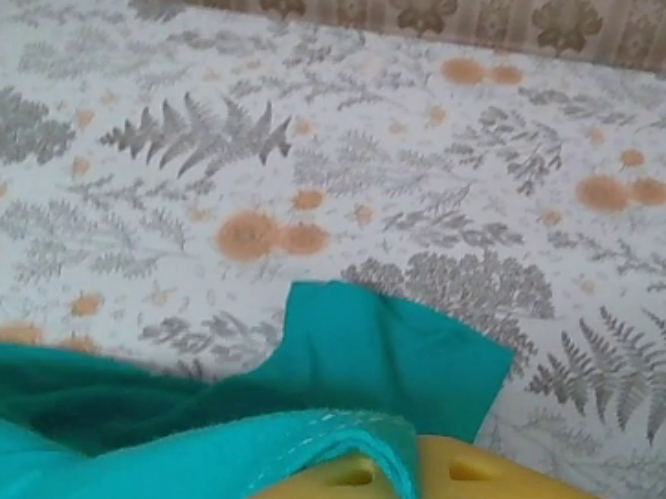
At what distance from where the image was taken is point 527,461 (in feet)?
1.417

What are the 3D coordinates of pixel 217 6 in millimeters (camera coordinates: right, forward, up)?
(-119, 737, 251)

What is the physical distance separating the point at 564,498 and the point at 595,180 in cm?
53.8

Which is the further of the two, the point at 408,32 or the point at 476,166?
the point at 408,32

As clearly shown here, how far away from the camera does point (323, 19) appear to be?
722 millimetres

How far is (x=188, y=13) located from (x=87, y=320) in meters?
0.349

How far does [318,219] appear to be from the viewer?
0.548 meters

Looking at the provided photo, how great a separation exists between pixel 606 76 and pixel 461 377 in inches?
14.10

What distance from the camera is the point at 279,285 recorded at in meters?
0.511

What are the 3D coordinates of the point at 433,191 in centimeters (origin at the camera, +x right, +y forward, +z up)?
(8.1, 56.4, 4.6)

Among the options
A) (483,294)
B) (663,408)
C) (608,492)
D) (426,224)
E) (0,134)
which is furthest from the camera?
(0,134)

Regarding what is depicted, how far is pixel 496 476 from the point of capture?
0.261 ft

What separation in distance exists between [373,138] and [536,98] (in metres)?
0.160

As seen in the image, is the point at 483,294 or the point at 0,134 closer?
the point at 483,294

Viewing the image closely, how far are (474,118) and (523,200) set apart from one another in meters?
0.100

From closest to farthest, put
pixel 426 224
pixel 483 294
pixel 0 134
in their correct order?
pixel 483 294
pixel 426 224
pixel 0 134

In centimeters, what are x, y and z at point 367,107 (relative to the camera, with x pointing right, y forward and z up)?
(3.1, 62.4, 12.5)

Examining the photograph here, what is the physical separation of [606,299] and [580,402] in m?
0.085

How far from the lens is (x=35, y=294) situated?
511mm

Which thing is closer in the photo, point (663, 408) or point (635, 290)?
point (663, 408)

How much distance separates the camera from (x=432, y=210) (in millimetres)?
552

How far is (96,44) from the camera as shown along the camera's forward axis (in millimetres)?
678

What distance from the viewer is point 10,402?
1.452ft
